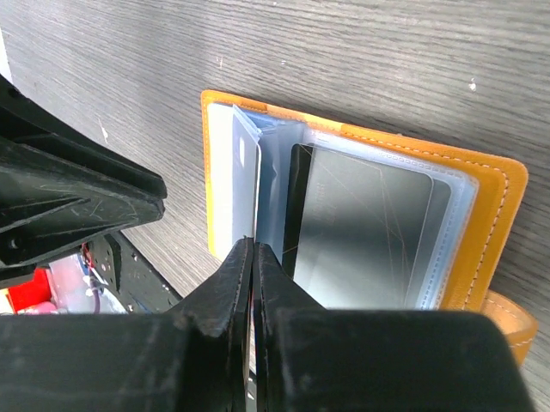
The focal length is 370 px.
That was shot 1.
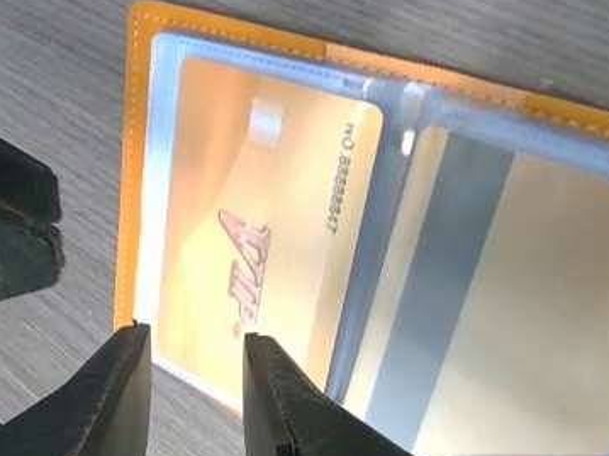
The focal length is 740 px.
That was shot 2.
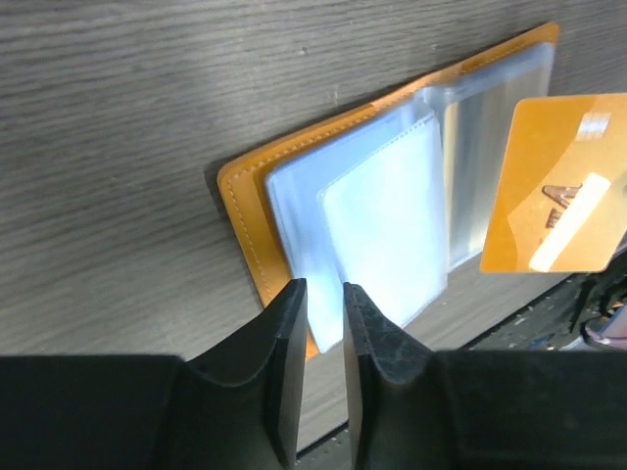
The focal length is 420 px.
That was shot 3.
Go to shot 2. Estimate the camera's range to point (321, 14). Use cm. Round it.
17 cm

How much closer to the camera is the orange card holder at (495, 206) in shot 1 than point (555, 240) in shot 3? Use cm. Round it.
6 cm

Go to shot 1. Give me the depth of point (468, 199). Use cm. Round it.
11 cm

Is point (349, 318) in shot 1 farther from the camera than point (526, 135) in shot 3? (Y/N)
N

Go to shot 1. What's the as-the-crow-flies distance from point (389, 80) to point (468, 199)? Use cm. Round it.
5 cm

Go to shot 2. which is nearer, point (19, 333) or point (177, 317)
point (177, 317)

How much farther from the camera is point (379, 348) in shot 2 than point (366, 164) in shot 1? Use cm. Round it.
3 cm

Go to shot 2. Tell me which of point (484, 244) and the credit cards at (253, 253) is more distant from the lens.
the credit cards at (253, 253)

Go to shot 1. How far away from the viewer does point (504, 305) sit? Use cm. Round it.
12 cm

